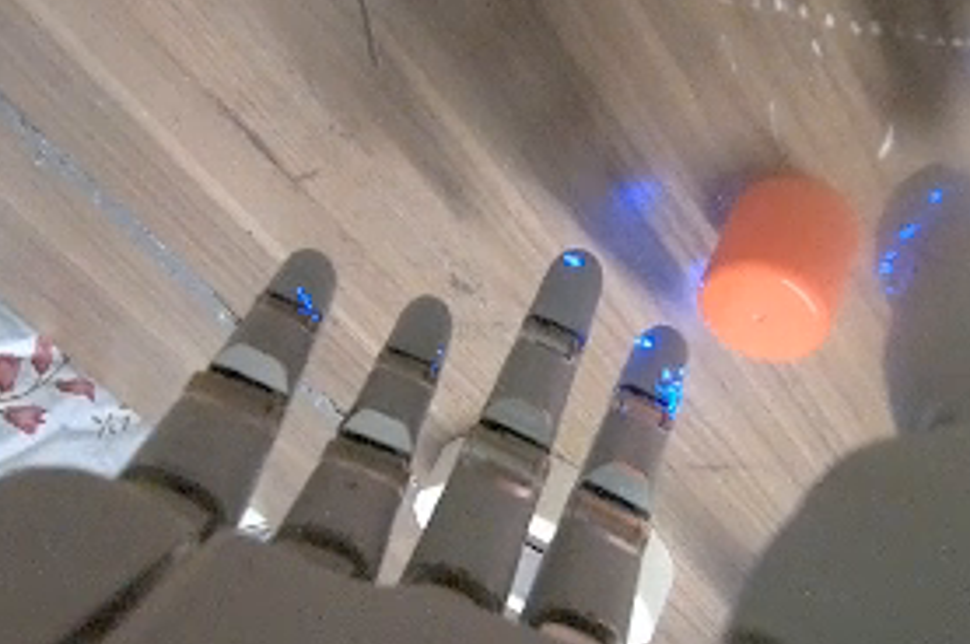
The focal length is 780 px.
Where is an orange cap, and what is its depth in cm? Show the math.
Position in the image: (793, 236)
Endpoints: (720, 244), (841, 290)
Apparent size = √((841 − 720)² + (290 − 244)²) = 129 px
Physical size ≈ 2.4 cm
Distance = focal length × physical size / apparent size = 780 × 2.4 / 129 = 14.5 cm
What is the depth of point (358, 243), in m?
0.254
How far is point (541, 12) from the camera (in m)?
0.157
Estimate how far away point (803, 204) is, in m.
0.152
